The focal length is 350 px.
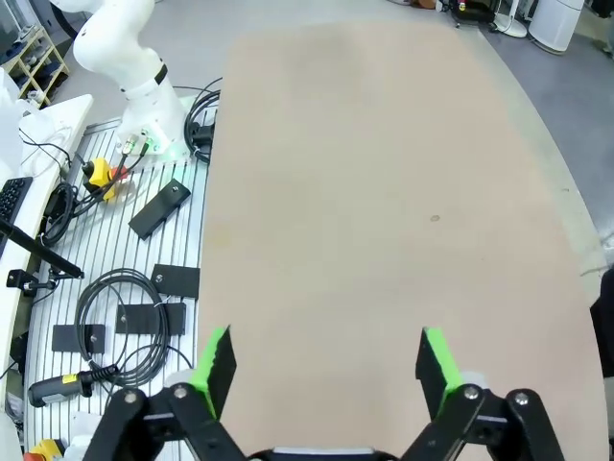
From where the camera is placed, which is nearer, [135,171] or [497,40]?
[135,171]

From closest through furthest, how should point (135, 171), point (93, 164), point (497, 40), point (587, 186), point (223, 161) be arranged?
point (223, 161), point (93, 164), point (135, 171), point (587, 186), point (497, 40)

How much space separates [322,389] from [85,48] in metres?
0.657

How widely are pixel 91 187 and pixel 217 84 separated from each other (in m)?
1.512

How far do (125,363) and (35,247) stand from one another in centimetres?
27.2

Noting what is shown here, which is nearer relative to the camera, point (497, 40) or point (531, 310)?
point (531, 310)

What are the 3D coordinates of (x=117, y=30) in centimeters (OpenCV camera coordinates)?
(-33.9, -37.3, 45.9)

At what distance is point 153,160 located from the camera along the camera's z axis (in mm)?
768

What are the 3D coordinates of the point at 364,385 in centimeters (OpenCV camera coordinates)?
(7.0, 18.1, 39.8)

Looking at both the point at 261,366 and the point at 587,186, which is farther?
the point at 587,186

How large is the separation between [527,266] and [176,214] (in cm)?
68.1

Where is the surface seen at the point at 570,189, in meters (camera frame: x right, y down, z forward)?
(1.454, -0.280, 1.489)

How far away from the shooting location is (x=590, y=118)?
171.9 cm

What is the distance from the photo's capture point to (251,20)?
2.294 metres

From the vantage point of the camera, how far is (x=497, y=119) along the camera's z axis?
57.8 cm

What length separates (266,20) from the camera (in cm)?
227.5

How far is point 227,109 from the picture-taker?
2.077ft

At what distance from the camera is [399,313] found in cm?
43.5

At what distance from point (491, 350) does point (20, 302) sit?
964 millimetres

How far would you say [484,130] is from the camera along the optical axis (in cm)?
56.6

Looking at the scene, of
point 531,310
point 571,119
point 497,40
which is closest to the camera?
point 531,310

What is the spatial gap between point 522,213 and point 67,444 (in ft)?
3.154

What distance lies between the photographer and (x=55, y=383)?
1.658 ft
